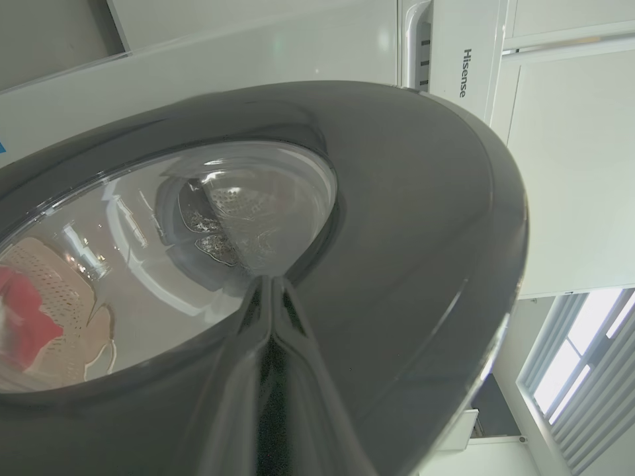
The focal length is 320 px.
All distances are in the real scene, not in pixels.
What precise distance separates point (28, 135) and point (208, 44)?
285mm

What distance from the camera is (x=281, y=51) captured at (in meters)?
0.38

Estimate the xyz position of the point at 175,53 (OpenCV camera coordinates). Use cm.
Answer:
(-16.4, -21.5, 36.6)

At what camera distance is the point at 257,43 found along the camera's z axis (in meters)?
0.37

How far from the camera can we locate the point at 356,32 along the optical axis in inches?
14.53

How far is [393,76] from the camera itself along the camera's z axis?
397 mm

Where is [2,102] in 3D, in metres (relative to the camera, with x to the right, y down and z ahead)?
(-0.410, -0.181, 0.372)

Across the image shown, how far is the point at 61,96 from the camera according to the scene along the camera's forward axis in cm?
37.7

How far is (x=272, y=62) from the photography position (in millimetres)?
380

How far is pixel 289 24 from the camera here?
14.27 inches

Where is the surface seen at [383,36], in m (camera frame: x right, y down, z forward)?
(0.072, -0.221, 0.373)

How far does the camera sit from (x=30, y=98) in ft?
1.23

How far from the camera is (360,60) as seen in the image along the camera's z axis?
1.263 feet
